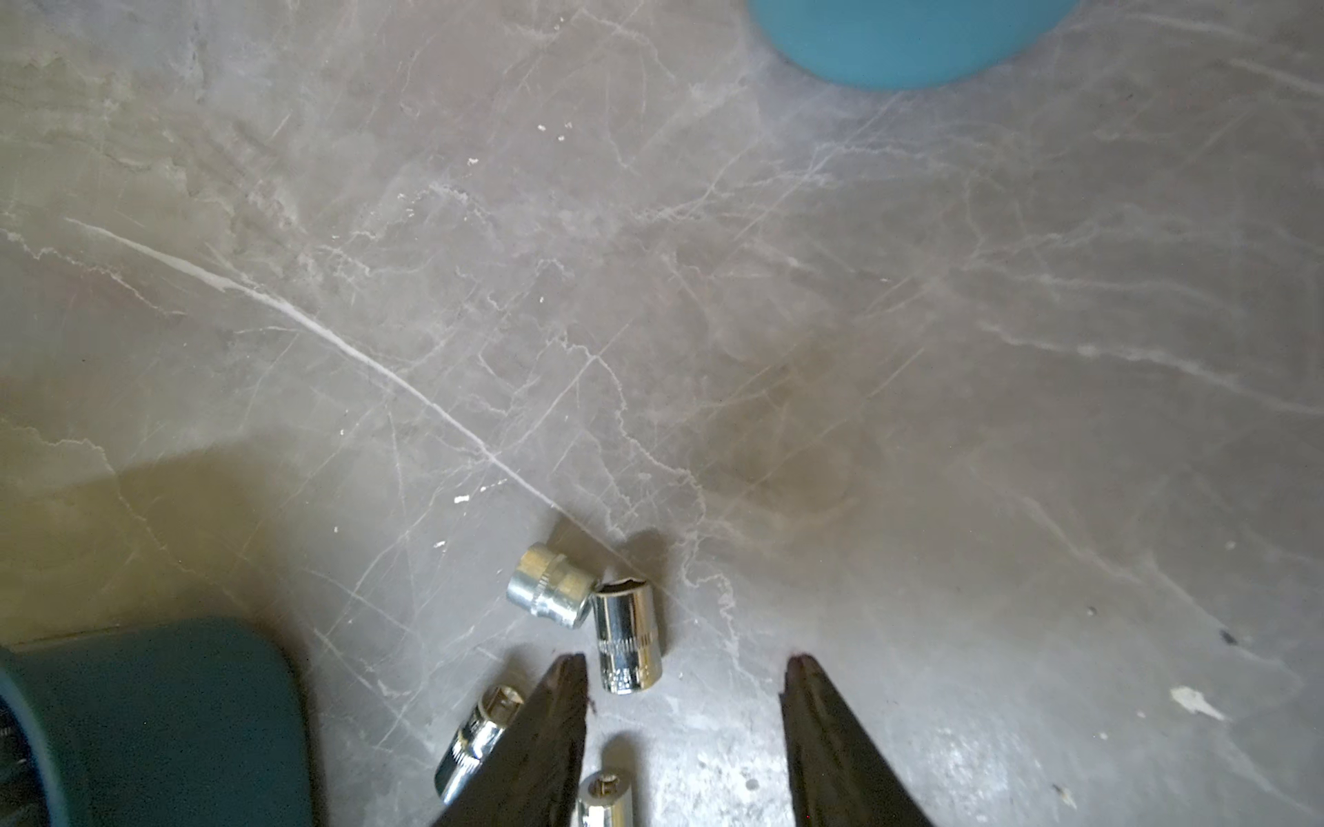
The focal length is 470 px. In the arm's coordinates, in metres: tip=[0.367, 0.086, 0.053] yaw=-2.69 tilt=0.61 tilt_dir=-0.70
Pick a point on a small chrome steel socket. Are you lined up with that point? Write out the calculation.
Small chrome steel socket: at (623, 598)
Going straight down, the gripper lands at: (713, 610)
Gap right in the picture ≈ -0.023 m
Gap up in the picture ≈ 0.005 m
Picture right, in the arm's axes = (cos(yaw), sin(yaw)) = (cos(-2.69), sin(-2.69)) = (-0.900, -0.436)
Picture up, in the arm's axes = (-sin(yaw), cos(yaw)) = (0.436, -0.900)
Move = gap right × picture right + gap up × picture up = -0.023 × (-0.900, -0.436) + 0.005 × (0.436, -0.900) = (0.023, 0.006) m
Goal = tip + move = (0.367, 0.086) + (0.023, 0.006) = (0.390, 0.092) m
Length of the move = √(0.023² + 0.006²) = 0.024 m
Lined up (within 0.02 m)? 0.024 ≥ 0.02, so no
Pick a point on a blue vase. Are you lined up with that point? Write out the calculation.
Blue vase: at (876, 44)
Going straight down, the gripper lands at: (713, 610)
Gap right in the picture ≈ 0.045 m
Gap up in the picture ≈ 0.138 m
Picture right, in the arm's axes = (cos(yaw), sin(yaw)) = (cos(-2.69), sin(-2.69)) = (-0.900, -0.436)
Picture up, in the arm's axes = (-sin(yaw), cos(yaw)) = (0.436, -0.900)
Move = gap right × picture right + gap up × picture up = 0.045 × (-0.900, -0.436) + 0.138 × (0.436, -0.900) = (0.020, -0.144) m
Goal = tip + move = (0.367, 0.086) + (0.020, -0.144) = (0.387, -0.058) m
Length of the move = √(0.020² + (-0.144)²) = 0.145 m
Lined up (within 0.02 m)? 0.145 ≥ 0.02, so no
